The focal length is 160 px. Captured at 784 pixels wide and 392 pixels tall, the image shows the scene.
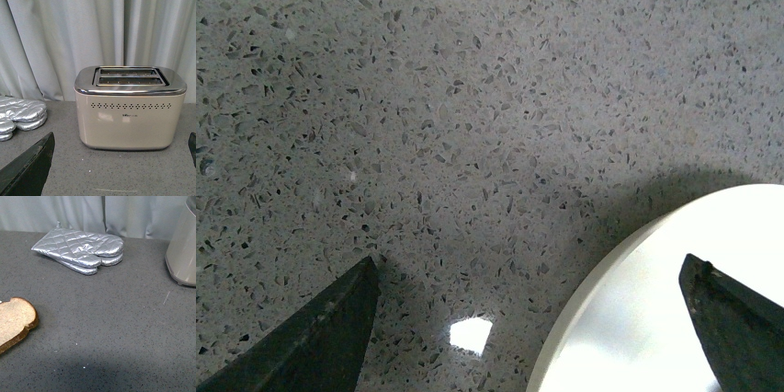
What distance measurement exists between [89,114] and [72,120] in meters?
0.193

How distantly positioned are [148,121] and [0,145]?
0.403 m

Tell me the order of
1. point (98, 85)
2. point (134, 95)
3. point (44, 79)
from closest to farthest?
1. point (134, 95)
2. point (98, 85)
3. point (44, 79)

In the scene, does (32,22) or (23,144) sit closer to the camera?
(23,144)

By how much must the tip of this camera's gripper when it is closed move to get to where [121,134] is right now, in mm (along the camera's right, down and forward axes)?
(44, 61, 278)

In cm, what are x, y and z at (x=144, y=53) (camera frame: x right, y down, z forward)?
(17.1, -16.2, 58.8)

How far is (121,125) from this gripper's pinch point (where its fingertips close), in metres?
0.270

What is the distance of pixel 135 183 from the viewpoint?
0.342 metres

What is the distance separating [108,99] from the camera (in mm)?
332

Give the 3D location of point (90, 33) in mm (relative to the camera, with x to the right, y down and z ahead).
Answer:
(-22, -201, 506)

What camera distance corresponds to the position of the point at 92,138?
398 millimetres

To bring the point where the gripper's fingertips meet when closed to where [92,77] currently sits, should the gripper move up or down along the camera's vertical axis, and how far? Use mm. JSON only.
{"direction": "up", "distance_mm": 72}

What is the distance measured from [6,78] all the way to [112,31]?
0.425 m

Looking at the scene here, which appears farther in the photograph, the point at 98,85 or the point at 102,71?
the point at 102,71

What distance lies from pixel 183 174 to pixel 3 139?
0.473 m

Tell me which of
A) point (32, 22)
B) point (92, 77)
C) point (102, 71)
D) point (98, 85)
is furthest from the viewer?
point (32, 22)

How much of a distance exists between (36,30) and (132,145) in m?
0.439

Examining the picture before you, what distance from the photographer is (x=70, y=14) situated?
1.552 ft

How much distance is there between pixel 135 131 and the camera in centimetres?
37.1

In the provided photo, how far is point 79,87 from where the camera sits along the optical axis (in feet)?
1.141

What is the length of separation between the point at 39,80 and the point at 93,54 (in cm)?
21.3

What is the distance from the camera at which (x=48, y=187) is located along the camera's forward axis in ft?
1.125

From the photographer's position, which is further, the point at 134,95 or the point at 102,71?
the point at 102,71

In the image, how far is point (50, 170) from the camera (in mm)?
378

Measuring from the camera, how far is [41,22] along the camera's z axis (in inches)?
20.60

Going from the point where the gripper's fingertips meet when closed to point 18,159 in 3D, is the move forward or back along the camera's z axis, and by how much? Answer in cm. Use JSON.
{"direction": "back", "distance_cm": 2.5}

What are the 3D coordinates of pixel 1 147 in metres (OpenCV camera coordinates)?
(-0.262, 0.134, 0.450)
